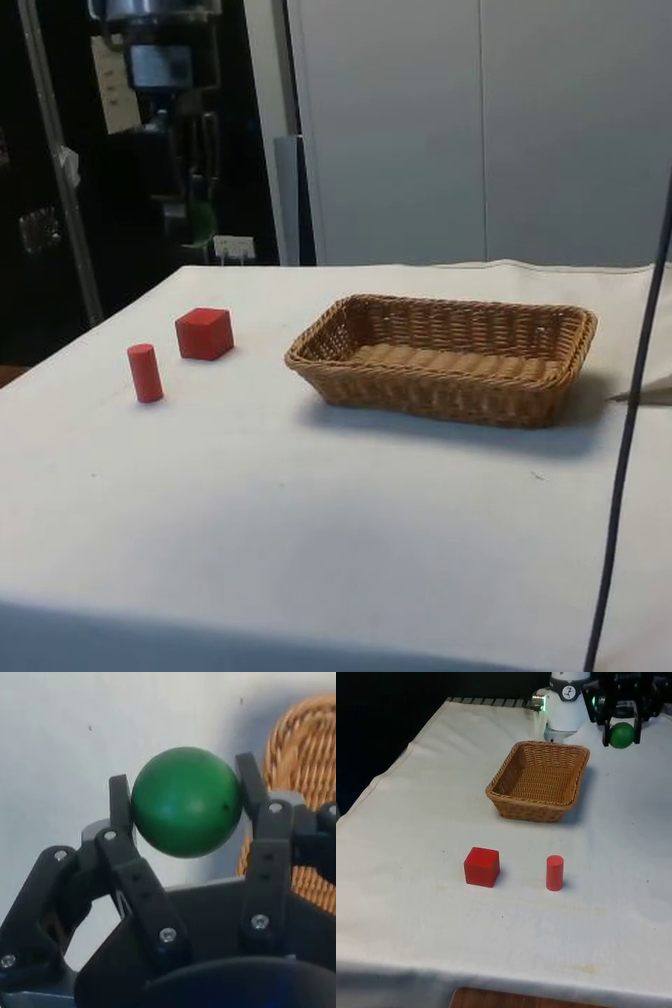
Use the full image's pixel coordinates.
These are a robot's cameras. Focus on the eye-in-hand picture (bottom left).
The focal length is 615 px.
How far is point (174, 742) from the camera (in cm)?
47.2
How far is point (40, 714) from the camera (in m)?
0.47
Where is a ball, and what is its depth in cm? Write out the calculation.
Position in the image: (185, 802)
Edge pixels: (186, 747), (186, 858)
Span in pixels = 858 − 747 = 111 px
True span ≈ 3.7 cm
Depth = focal length × true span ÷ span in pixels = 615 × 3.7 ÷ 111 = 20.5 cm
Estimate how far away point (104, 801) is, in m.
0.51
